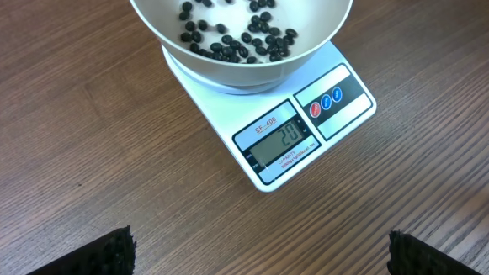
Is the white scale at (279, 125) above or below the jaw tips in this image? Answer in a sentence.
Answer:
The white scale at (279, 125) appears above the jaw tips in the image.
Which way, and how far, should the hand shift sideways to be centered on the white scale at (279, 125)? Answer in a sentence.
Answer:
Taken left-right from the claw, the white scale at (279, 125) is located 1.1 cm to the right.
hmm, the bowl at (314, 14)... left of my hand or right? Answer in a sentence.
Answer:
For alignment with the bowl at (314, 14), the direction of travel is right.
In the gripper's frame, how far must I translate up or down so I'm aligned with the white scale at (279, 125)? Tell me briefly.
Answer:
You'd move 2.1 cm down.
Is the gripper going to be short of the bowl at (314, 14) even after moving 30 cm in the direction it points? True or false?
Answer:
false
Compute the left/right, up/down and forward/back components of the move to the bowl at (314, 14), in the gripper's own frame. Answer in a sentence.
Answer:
Move 4.3 cm to the right, 7.3 cm up and 20.7 cm forward.
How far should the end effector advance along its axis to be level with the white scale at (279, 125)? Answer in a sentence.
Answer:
Along where the gripper points, the separation between its tips and the white scale at (279, 125) is 17.0 cm.
